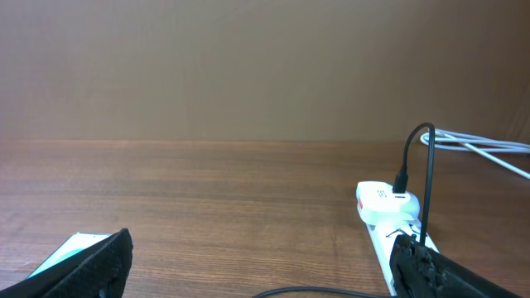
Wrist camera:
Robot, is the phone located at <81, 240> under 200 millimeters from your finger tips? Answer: no
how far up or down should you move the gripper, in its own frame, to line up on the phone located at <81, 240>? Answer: down by 187 millimeters
